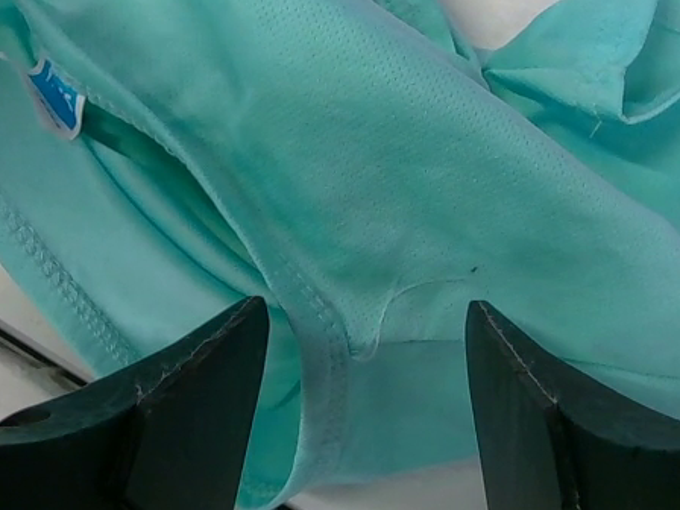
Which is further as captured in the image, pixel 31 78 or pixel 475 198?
pixel 31 78

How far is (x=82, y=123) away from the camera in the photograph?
164 mm

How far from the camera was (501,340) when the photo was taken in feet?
0.36

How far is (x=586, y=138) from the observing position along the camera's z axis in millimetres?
207

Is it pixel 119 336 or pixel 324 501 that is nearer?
pixel 119 336

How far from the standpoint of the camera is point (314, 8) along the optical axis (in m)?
0.14

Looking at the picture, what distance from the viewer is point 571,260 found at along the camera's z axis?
14.7cm

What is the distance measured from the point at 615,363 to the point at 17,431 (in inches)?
5.60

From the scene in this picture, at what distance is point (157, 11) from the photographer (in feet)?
0.54

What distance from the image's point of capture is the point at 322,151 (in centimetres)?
14.8

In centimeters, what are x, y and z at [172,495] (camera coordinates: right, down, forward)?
(-2.4, 3.5, 9.0)

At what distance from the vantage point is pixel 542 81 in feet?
0.64

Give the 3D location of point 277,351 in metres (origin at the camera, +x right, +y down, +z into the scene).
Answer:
(-0.019, 0.030, 0.190)

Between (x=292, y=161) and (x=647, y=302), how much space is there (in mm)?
98

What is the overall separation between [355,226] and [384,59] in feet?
0.14

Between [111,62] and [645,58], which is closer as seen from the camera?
[111,62]

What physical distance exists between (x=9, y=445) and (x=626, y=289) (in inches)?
5.45
